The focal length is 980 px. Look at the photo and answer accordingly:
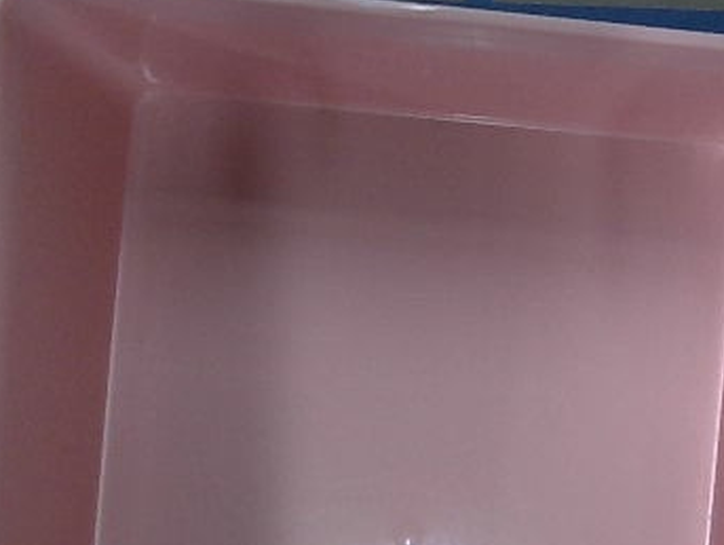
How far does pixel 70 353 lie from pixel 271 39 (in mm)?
122

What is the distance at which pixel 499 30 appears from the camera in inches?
10.16

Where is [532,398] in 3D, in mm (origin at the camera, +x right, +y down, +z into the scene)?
(63, 46, 353)

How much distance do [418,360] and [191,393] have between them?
0.273 feet

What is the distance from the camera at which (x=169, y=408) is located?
360 millimetres

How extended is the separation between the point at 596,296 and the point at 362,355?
89 mm

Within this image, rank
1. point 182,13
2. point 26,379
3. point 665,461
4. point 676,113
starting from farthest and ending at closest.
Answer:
point 665,461
point 676,113
point 26,379
point 182,13

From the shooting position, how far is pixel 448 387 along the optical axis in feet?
1.164

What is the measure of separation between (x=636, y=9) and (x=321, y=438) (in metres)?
0.196

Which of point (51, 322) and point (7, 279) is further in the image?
point (51, 322)

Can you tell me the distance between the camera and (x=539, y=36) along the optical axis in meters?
0.260

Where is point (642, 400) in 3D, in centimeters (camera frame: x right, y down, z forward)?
(10.4, 4.7, 35.1)

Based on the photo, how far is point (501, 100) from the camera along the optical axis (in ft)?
1.081

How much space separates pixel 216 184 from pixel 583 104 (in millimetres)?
134

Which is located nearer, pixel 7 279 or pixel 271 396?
pixel 7 279

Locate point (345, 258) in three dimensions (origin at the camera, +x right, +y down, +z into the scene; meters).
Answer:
(-0.006, -0.005, 0.357)

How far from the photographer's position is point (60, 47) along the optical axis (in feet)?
0.971

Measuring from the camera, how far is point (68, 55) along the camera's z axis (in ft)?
0.993

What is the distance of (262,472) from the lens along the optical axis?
0.358 metres

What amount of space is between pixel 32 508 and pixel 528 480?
6.59 inches

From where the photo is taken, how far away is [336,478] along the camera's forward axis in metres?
0.356

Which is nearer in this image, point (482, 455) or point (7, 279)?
point (7, 279)

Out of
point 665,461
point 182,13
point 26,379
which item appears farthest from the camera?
point 665,461
